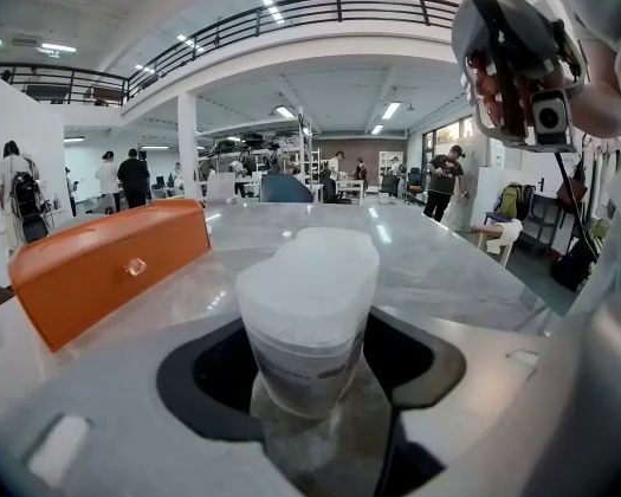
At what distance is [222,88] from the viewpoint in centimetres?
242.5

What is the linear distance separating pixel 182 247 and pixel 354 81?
12.850 feet

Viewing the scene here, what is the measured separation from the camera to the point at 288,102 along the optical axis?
3.424 meters

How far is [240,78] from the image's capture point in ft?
6.028

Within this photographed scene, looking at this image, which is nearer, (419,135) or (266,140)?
(266,140)

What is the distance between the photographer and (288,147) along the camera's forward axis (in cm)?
218.8

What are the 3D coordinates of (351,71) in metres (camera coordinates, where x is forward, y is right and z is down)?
(2.087, 0.713, -2.946)

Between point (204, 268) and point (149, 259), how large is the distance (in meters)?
0.069

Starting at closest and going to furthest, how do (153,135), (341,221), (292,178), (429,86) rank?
(341,221)
(292,178)
(429,86)
(153,135)

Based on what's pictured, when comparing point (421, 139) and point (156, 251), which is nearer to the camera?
point (156, 251)

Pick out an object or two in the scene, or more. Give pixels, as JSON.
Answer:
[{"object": "frosted lid", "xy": [311, 260]}, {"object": "cotton swab container", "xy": [309, 327]}]

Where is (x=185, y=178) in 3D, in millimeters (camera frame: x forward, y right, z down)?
(2556, -2189, -1155)

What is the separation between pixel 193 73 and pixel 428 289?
375.8 centimetres

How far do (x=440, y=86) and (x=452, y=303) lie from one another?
4451 millimetres

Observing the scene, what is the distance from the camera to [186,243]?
21.5 centimetres

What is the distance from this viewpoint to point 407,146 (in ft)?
15.495

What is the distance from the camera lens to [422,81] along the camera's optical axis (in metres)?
2.087

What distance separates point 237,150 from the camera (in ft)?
7.701
